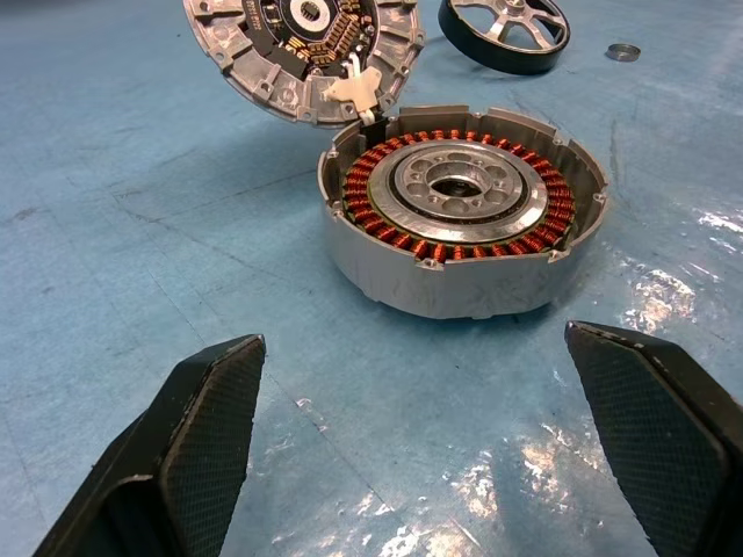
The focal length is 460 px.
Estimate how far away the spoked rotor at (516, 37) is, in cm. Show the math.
Physical size ≈ 7.9 cm
Edges: (447, 37), (569, 37)
Size in pixels = 569 - 447 = 122 px
Depth = focal length · physical size / size in pixels = 460 · 7.9 / 122 = 29.8 cm
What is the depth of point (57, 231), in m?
0.180
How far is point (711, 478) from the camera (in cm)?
6.2
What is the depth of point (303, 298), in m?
0.156
